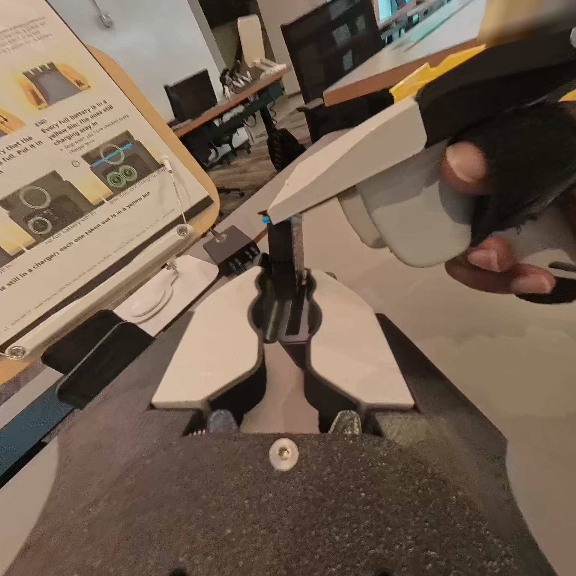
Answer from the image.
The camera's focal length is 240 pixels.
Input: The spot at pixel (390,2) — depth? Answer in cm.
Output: 450.9 centimetres
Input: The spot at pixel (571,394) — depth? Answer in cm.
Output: 14.5 centimetres
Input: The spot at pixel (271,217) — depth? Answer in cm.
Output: 9.4 centimetres
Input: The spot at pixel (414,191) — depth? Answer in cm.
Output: 8.3 centimetres
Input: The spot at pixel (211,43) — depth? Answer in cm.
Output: 495.2 centimetres
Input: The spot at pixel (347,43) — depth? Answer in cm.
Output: 121.5 centimetres
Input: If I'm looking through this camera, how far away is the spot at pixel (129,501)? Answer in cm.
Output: 4.2 centimetres
